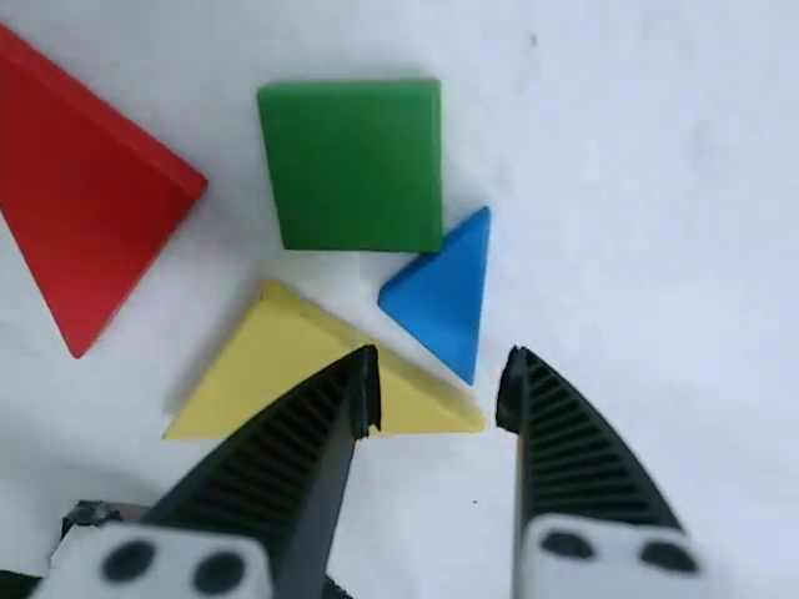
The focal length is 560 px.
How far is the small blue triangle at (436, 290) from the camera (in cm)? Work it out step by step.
True size ≈ 2.5 cm
Endpoints: (382, 285), (482, 296)
Apparent size = sqrt((482 - 382)^2 + (296 - 285)^2) = 101 px
Distance = focal length * true size / apparent size = 560 * 2.5 / 101 = 13.9 cm
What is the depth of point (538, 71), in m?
0.111
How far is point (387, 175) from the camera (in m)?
0.115
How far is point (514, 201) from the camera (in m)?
0.125
